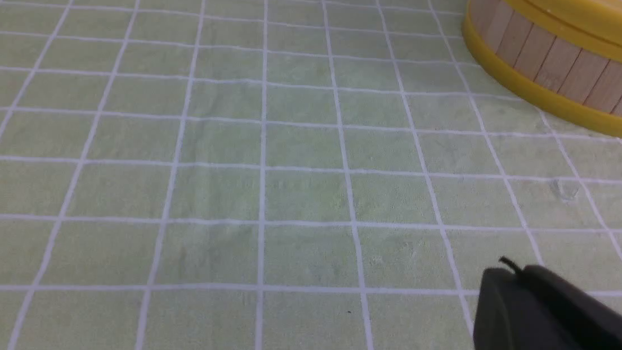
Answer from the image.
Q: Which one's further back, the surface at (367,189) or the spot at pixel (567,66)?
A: The spot at pixel (567,66)
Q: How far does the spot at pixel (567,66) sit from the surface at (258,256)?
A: Roughly 23.8 cm
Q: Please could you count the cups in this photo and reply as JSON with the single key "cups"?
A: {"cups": 0}
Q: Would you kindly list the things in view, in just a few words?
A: Grid-patterned greenish surface, round yellow-rimmed object, dark gripper tip
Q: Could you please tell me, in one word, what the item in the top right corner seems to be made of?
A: Wood
